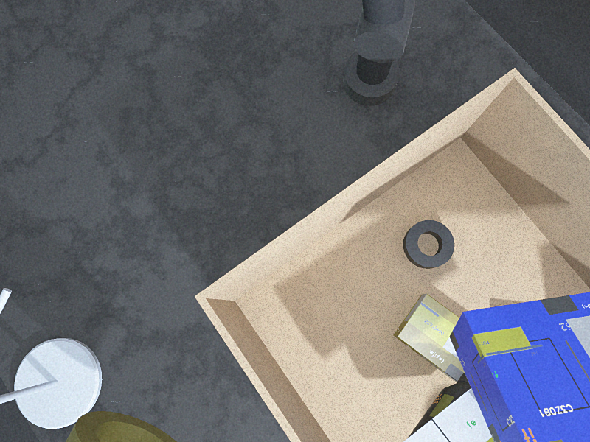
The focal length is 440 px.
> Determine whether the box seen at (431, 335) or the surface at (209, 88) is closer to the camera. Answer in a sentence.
The nearer to the camera, of the box seen at (431, 335) and the surface at (209, 88), is the box seen at (431, 335).
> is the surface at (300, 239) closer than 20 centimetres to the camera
no
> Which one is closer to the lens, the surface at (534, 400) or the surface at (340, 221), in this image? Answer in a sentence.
Depth-wise, of the surface at (534, 400) and the surface at (340, 221), the nearer is the surface at (534, 400).
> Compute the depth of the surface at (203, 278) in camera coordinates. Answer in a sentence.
The estimated depth of the surface at (203, 278) from the camera is 59.9 centimetres.
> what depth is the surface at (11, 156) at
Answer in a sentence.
The depth of the surface at (11, 156) is 64.3 centimetres.
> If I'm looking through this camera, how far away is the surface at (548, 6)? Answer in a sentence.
The surface at (548, 6) sits 162.9 centimetres from the camera.
